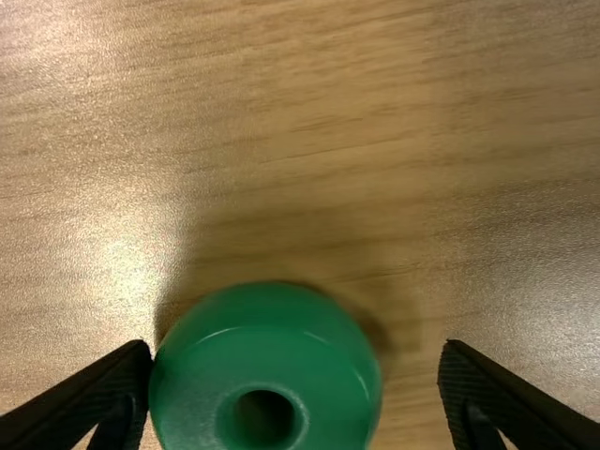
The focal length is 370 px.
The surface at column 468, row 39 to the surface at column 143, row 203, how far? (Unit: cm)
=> Straight line: 8.9 cm.
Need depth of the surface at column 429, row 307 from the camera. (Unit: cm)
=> It's about 10.1 cm away.
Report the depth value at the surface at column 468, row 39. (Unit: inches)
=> About 3.3 in from the camera.
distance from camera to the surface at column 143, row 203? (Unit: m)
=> It's 0.094 m away.
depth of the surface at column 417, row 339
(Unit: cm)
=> Maybe 10.4 cm.
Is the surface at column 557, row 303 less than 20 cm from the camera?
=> Yes.
